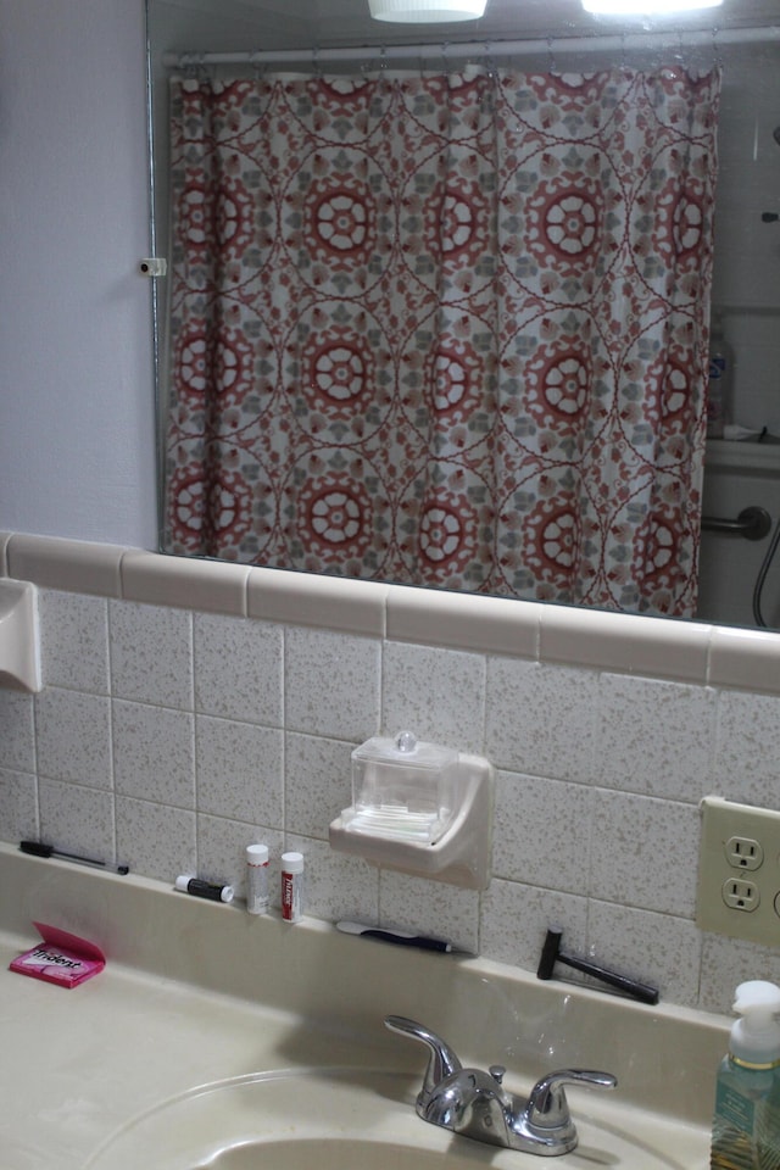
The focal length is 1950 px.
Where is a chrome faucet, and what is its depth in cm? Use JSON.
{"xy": [492, 1101], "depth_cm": 165.5}
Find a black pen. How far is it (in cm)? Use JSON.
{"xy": [70, 857], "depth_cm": 197.8}
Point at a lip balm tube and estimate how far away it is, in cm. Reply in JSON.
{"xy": [257, 879], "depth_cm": 184.9}
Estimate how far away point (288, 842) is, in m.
1.850
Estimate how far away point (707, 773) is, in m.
1.647
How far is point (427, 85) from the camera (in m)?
1.686
